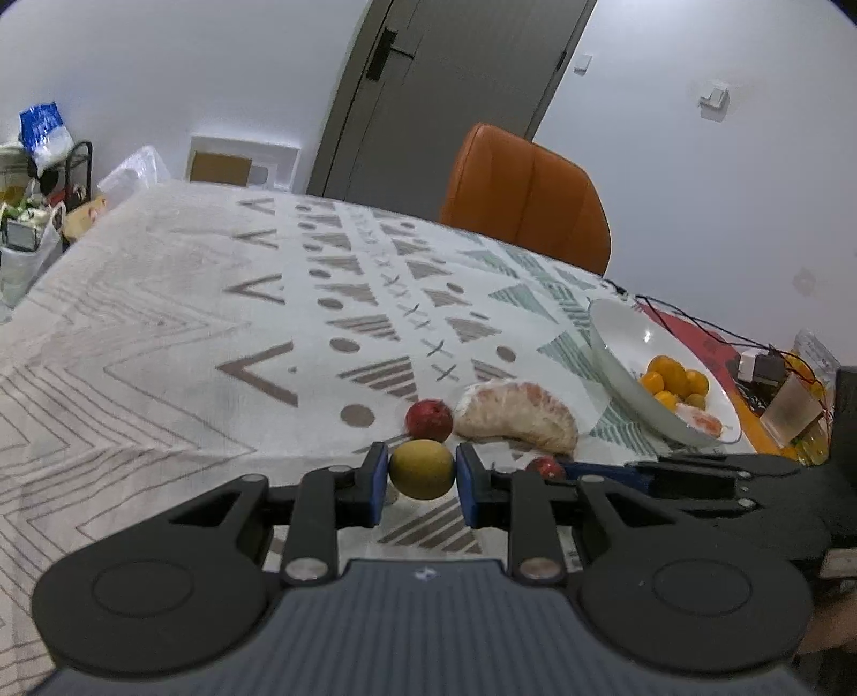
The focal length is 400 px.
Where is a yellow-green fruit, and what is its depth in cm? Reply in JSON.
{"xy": [421, 464], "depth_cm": 13.5}
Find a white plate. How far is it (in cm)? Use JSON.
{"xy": [626, 339], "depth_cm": 40.1}
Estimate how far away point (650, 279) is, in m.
1.070
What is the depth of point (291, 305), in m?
0.251
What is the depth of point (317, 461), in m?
0.175
